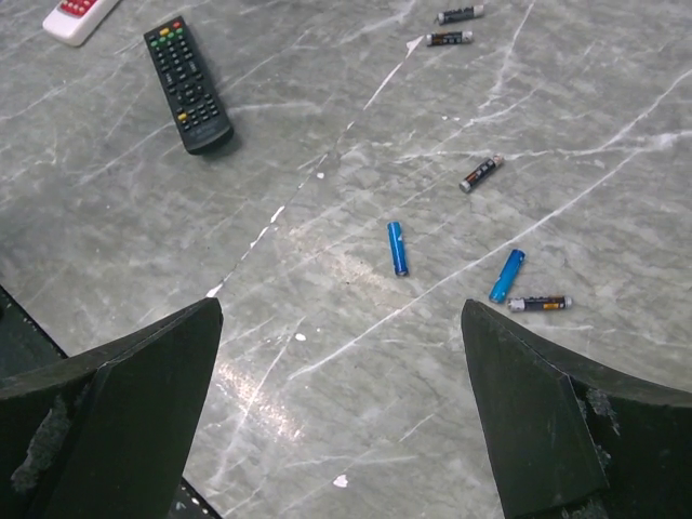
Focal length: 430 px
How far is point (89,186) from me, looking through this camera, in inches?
16.4 in.
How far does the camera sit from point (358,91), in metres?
0.402 m.
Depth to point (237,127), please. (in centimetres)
41.1 cm.
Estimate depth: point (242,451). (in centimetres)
31.4 cm.
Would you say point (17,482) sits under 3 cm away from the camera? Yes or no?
No.
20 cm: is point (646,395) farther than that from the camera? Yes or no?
No.
